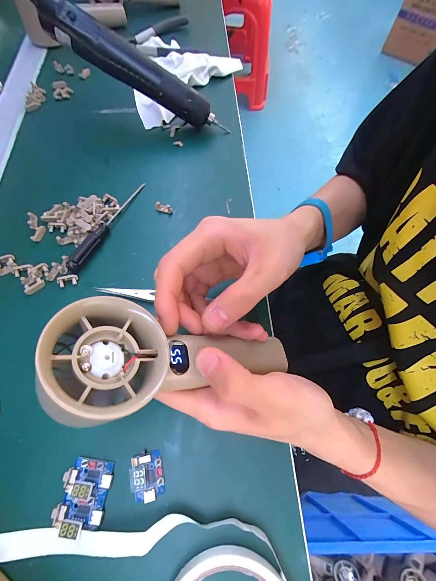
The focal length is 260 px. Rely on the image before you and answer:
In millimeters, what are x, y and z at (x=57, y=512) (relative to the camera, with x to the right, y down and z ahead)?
(-113, 157, 170)

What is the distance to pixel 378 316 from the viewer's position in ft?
1.012

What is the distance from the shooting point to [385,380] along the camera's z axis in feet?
0.956

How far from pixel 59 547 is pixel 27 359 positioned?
0.143m

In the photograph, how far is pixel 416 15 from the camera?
149.2 centimetres

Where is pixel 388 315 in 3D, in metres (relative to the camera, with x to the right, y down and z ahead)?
(0.163, 0.026, 0.246)

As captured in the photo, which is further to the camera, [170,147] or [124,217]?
[170,147]

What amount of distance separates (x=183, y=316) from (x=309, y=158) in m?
1.508

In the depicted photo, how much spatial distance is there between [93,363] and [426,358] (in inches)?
11.21

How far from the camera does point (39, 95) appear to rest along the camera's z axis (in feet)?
1.213

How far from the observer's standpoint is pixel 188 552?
0.169 metres

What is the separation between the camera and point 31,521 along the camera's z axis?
0.172m

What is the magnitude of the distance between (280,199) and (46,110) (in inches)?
40.68

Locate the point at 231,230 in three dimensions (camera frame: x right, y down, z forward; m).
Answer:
(0.009, -0.039, 0.172)

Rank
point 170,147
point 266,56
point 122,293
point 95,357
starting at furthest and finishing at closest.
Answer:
point 266,56 → point 170,147 → point 122,293 → point 95,357

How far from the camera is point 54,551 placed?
0.538 ft

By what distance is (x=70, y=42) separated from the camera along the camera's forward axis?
0.292 metres

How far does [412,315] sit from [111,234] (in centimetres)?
30.6

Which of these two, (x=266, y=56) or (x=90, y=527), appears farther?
(x=266, y=56)

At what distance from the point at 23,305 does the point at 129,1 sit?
0.580 meters

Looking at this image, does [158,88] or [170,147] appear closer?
[158,88]

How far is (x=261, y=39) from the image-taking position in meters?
1.304

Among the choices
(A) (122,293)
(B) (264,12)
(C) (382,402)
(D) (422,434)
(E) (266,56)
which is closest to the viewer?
(A) (122,293)
